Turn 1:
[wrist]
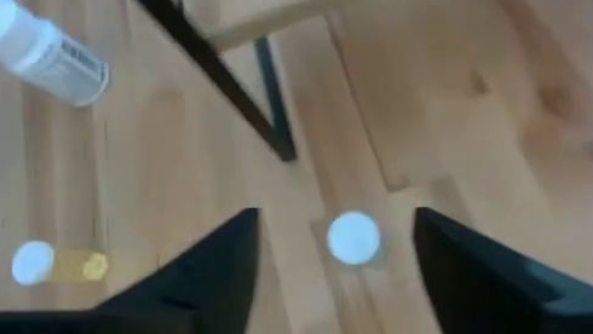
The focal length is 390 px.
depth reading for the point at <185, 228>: 11.7 inches
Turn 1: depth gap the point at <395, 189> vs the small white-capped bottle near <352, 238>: 2.5 inches
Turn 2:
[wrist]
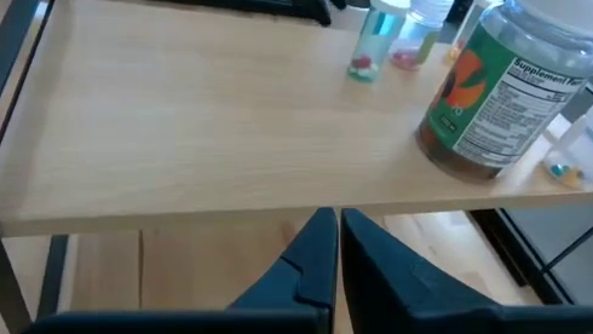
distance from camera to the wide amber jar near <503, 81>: 7.8 inches
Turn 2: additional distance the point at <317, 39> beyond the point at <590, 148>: 3.0 inches
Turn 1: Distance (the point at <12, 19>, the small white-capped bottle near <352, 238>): 11.1 inches
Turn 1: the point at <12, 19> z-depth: 10.9 inches
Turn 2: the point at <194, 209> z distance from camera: 7.1 inches
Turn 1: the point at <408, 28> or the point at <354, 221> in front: the point at <354, 221>
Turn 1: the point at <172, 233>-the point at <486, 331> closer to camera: the point at <486, 331>
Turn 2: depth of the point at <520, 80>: 7.7 inches
